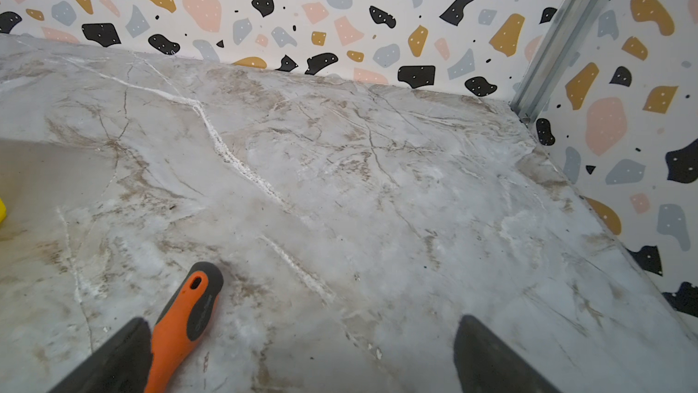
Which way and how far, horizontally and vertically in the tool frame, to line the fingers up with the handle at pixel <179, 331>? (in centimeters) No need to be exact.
6 cm to the left, then 6 cm down
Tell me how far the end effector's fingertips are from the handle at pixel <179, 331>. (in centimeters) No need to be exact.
10 cm
